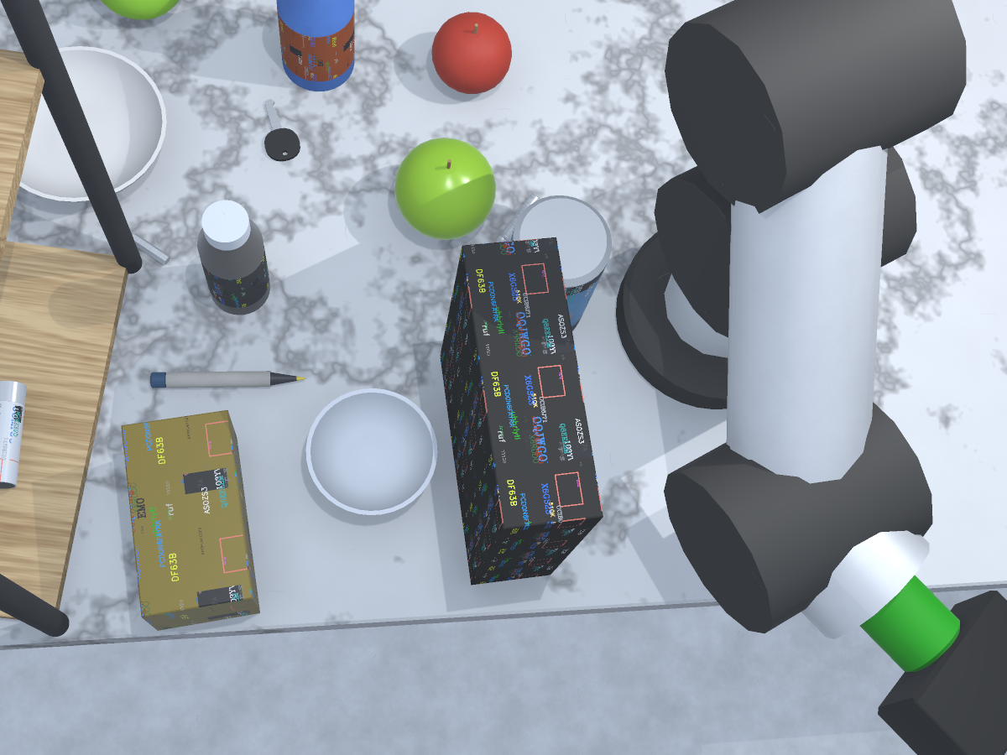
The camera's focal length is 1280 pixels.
Operator: The bottle at column 233, row 258 is how far from the camera? (in m) Roughly is fine.
Robot: 0.85
Operator: Camera-to-box at column 189, row 520 range? (in m) Roughly is fine.
Robot: 0.81
Operator: What's the z-distance of the point at column 975, row 725 from the camera? (in m) Roughly is fine.
Robot: 0.74
